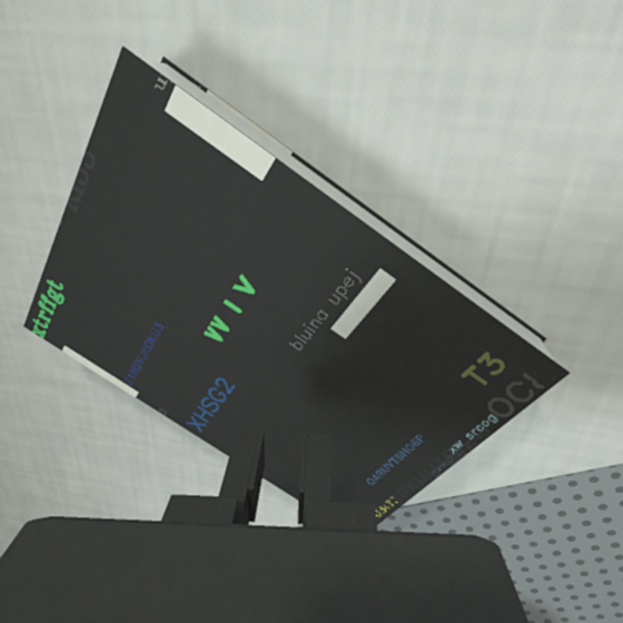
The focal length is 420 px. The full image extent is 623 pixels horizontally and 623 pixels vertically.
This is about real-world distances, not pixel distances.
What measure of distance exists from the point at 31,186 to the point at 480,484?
0.793 feet

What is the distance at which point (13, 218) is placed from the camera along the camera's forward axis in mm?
185

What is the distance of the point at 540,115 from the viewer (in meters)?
0.134

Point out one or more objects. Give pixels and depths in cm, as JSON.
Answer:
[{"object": "book", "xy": [272, 299], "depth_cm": 15.1}]

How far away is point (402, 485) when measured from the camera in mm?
176

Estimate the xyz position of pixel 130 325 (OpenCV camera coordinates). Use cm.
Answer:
(-7.2, 0.6, 16.7)

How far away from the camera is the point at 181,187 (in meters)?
0.139

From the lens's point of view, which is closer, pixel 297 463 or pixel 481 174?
pixel 481 174

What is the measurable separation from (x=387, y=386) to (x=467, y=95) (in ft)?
0.337

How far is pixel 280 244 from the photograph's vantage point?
141 millimetres

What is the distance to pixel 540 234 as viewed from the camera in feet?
0.490

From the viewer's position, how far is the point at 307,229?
138 mm

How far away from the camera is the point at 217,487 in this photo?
23.5 cm

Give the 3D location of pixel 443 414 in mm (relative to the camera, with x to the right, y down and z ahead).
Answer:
(50, 39, 158)

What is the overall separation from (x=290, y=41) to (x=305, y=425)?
0.140m

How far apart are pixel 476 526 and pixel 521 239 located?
147 millimetres

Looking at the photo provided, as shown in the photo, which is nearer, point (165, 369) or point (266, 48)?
point (266, 48)
